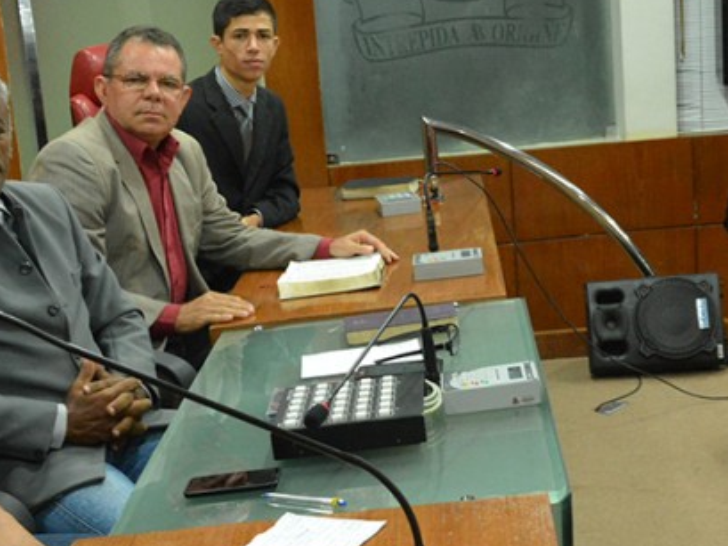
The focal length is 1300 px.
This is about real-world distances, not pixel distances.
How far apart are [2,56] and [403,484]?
9.83 feet

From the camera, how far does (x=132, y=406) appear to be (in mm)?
2333

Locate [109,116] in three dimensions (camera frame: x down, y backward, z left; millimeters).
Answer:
(-369, -3184, 597)

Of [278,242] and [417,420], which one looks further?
[278,242]

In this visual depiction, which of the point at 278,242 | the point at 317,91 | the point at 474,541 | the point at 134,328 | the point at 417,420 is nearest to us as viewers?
the point at 474,541

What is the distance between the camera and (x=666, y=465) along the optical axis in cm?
294

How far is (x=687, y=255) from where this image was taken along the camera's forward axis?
498 centimetres

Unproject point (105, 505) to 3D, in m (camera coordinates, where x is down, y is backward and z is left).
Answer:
(0.39, -2.22, 0.43)

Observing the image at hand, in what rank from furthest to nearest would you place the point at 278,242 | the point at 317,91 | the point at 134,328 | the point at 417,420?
1. the point at 317,91
2. the point at 278,242
3. the point at 134,328
4. the point at 417,420

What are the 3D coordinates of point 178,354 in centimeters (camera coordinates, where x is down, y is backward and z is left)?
(20, -318, 44)

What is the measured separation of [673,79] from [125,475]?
322 cm

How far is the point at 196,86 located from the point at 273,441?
7.65 feet

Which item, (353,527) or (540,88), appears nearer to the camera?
(353,527)

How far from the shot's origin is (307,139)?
492 cm

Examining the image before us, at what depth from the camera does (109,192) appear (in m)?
3.07

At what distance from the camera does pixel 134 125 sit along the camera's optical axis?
3.13m

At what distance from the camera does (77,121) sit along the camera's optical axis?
3969mm

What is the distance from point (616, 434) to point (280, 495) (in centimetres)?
161

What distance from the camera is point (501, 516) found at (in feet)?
5.00

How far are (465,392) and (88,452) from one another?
0.74m

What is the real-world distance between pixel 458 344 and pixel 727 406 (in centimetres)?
116

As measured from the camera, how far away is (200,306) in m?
2.82
